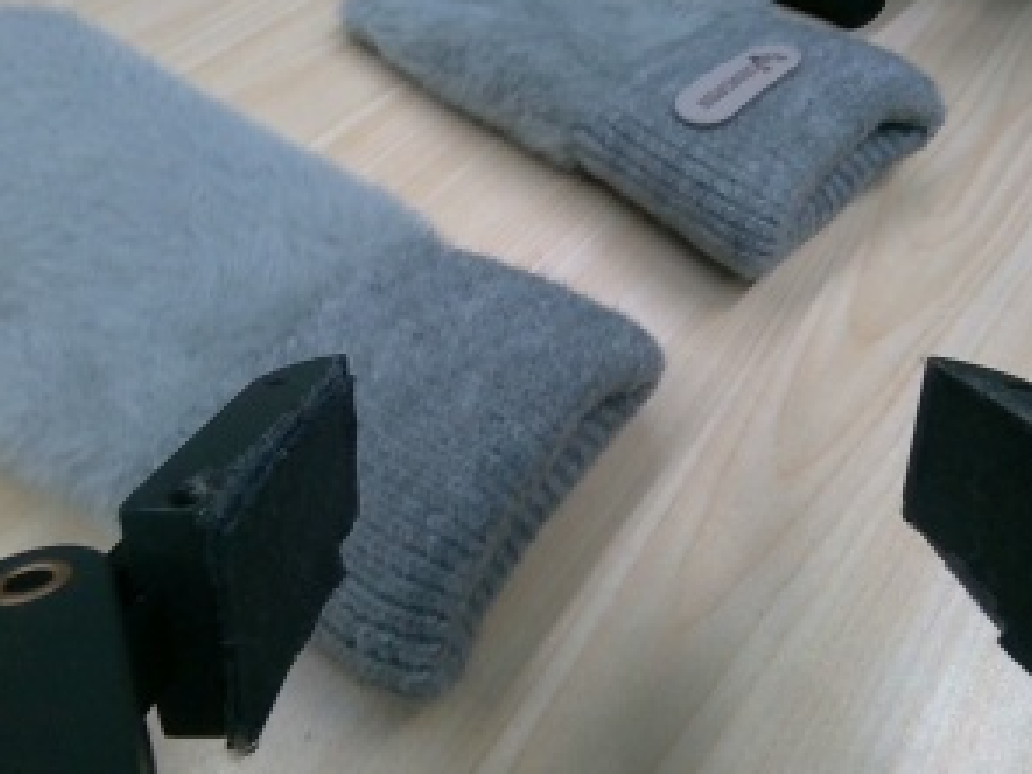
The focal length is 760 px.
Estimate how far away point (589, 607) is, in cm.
14.4
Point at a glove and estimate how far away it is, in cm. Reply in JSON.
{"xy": [131, 253], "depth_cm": 17.5}
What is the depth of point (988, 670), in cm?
13.7
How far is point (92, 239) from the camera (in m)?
0.177
